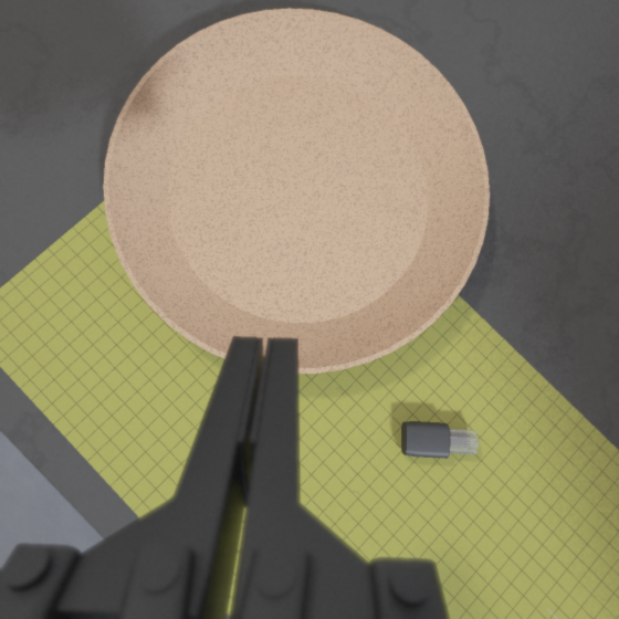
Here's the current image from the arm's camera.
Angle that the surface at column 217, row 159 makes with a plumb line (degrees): 90°
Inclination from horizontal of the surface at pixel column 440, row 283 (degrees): 38°
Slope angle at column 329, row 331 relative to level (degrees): 35°
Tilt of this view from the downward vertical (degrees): 9°
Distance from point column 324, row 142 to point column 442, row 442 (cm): 18.0 centimeters
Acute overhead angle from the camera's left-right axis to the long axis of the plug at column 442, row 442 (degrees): 3°
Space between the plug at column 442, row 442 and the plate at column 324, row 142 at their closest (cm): 3.9 centimeters
